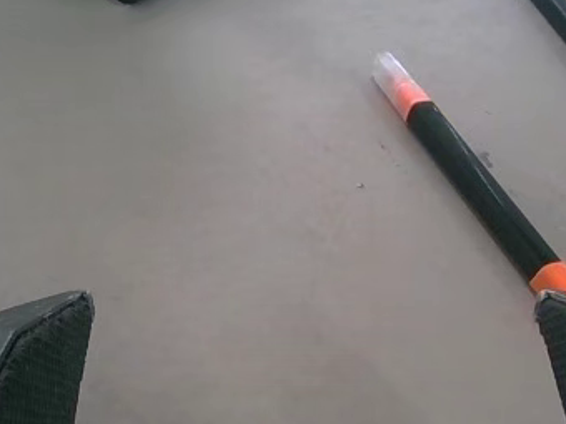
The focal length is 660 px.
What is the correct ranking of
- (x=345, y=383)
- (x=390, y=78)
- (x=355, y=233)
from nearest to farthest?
(x=345, y=383), (x=355, y=233), (x=390, y=78)

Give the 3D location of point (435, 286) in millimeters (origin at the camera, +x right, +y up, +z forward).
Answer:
(44, -22, 191)

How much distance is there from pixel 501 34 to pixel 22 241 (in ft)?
0.722

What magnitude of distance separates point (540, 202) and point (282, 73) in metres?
0.103

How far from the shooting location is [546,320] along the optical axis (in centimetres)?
10.1

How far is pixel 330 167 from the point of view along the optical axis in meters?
0.223

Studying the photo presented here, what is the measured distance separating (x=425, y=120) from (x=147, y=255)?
11.1 cm

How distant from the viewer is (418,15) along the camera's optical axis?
11.84 inches

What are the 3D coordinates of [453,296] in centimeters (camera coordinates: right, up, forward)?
(4.8, -2.4, 18.9)

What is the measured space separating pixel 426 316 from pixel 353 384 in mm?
32

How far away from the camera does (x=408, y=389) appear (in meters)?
0.164

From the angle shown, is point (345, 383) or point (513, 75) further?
point (513, 75)

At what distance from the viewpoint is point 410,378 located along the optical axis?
6.57 inches

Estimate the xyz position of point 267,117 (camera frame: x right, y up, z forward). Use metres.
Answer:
(-0.006, 0.033, 0.237)

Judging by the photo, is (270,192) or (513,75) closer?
(270,192)

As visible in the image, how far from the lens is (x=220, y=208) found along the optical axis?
7.98 inches

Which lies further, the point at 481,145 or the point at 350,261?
the point at 481,145

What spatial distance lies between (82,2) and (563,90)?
0.196 metres

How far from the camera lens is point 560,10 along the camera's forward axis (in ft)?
1.003

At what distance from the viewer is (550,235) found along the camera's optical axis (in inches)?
8.40

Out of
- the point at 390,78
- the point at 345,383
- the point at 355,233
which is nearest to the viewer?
the point at 345,383

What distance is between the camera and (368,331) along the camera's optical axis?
177mm

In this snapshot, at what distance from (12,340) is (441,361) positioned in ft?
0.408
